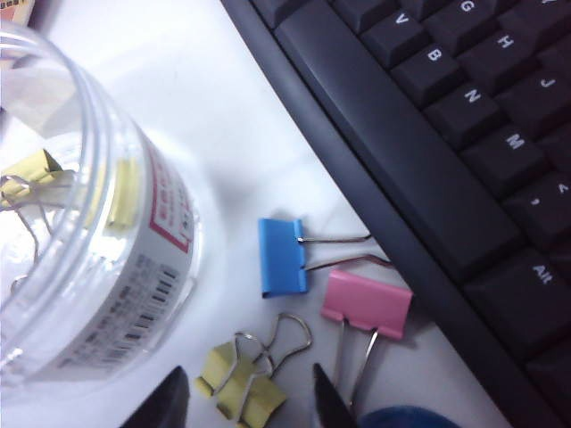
fingertip move to the keyboard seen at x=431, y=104	Right 53 millimetres, up 43 millimetres and forward 69 millimetres
forward TCP travel left to the pink clip seen at x=373, y=305	30 millimetres
distance from fingertips to the blue clip seen at x=282, y=251	47 millimetres
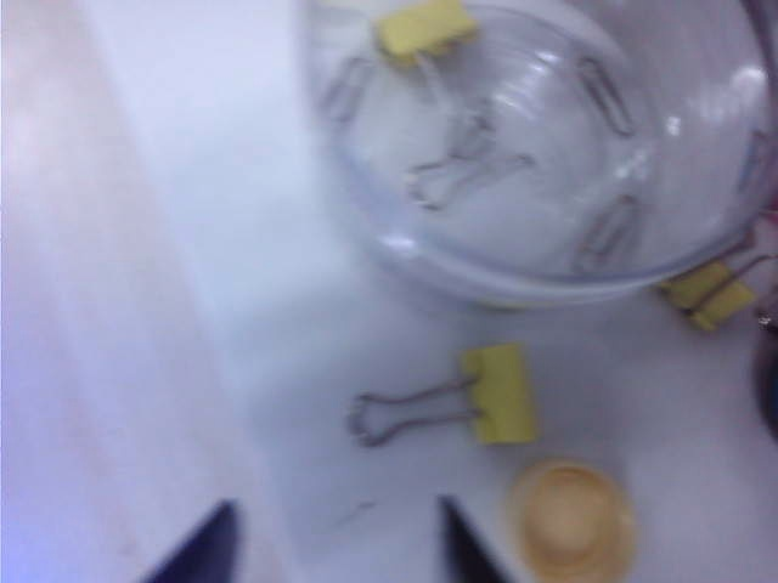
forward TCP travel left to the yellow binder clip seen at x=495, y=379	53 millimetres
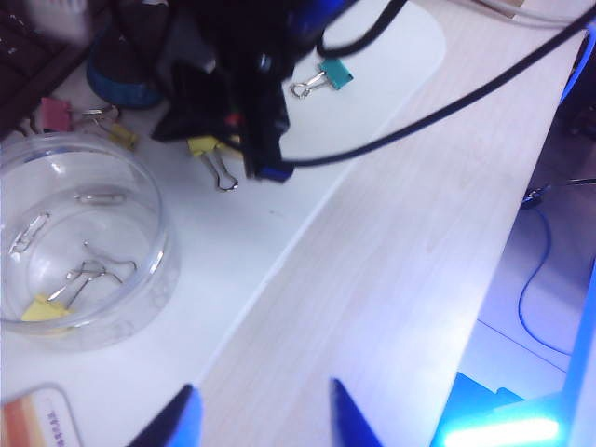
forward TCP travel left to the yellow clip seen at x=42, y=309	113 millimetres
